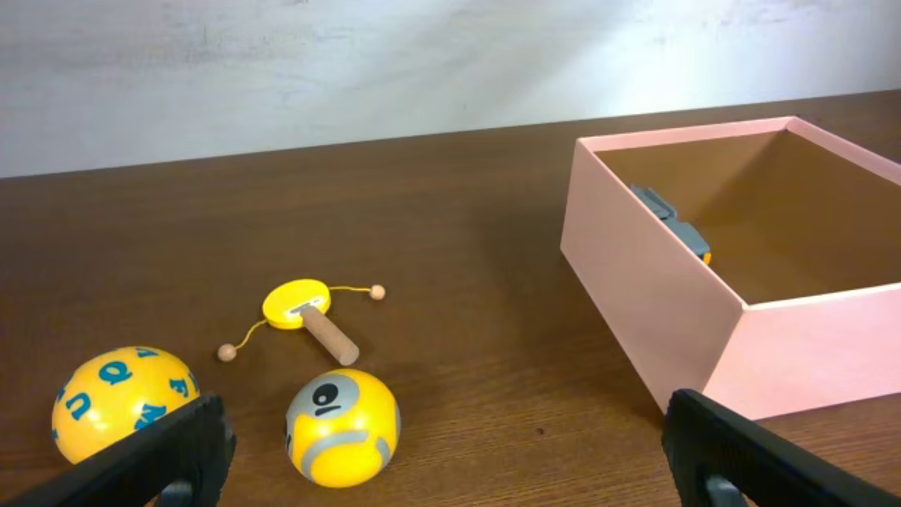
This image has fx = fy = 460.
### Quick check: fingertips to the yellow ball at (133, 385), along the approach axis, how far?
Around 4.0 inches.

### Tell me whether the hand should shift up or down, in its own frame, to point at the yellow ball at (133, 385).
Down.

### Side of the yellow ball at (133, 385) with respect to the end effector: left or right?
Left.

